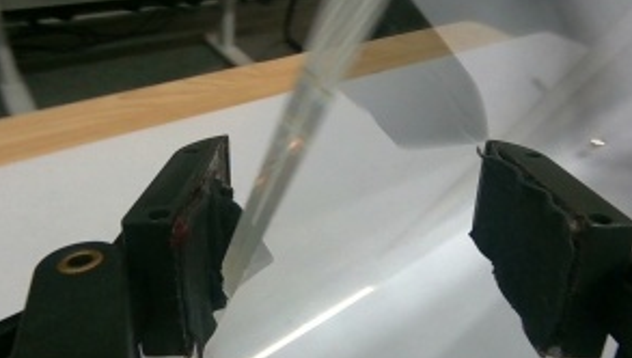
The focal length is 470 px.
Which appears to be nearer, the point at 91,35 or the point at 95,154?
the point at 95,154

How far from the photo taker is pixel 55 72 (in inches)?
63.11

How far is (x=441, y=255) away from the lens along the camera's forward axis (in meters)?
0.249

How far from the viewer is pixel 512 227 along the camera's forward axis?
9.1 cm

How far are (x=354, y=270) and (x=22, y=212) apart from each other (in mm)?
170

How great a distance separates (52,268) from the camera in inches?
2.63

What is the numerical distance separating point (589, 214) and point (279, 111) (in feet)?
0.942

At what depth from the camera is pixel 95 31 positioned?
1898 mm

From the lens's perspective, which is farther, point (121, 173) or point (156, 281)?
point (121, 173)

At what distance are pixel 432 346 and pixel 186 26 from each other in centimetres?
210.9

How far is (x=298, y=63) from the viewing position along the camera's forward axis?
0.456m

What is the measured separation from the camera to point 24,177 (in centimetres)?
25.6

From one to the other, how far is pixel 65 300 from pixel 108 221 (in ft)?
0.627

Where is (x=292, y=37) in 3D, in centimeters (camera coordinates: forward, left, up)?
(212.2, 10.9, 64.8)

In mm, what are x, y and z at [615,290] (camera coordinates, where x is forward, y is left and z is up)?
(73, -47, -17)

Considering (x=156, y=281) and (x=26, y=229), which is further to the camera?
(x=26, y=229)

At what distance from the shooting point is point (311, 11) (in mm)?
2442

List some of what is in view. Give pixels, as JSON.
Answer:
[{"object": "thin clear wall", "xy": [309, 104]}]
